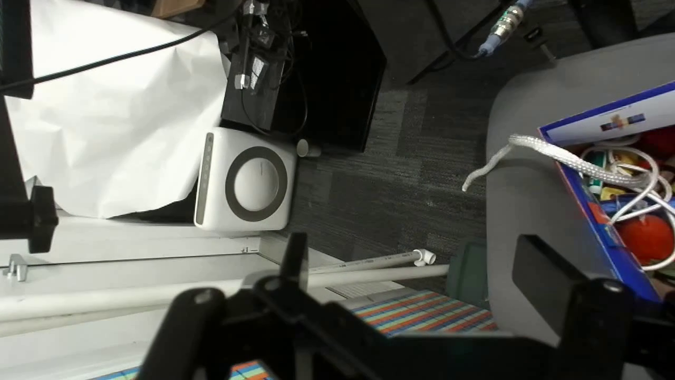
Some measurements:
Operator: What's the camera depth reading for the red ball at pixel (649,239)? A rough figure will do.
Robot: Close to 0.5 m.
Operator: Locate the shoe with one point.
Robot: I don't see a shoe.
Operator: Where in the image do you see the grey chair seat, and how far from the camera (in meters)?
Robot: (519,94), 0.7 m
